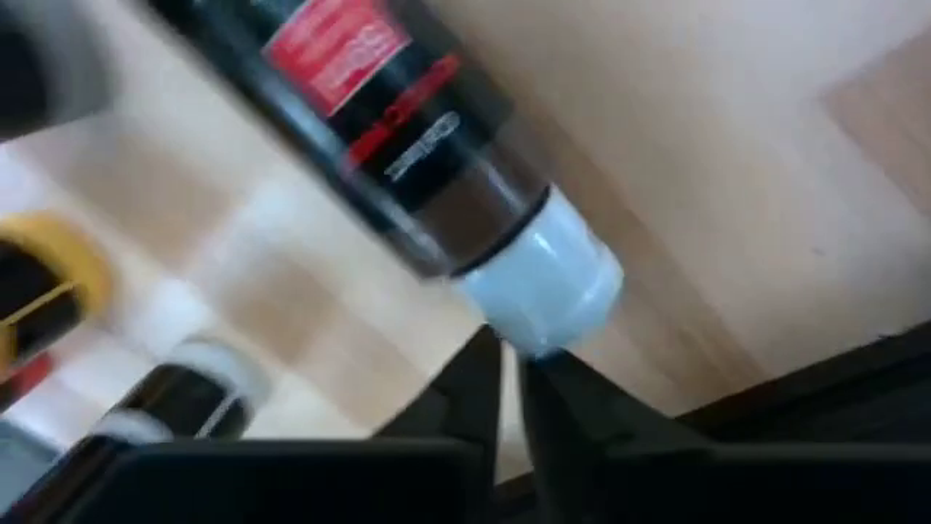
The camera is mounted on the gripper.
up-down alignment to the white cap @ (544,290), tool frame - Up by 2 centimetres.
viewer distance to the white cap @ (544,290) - 8 centimetres.
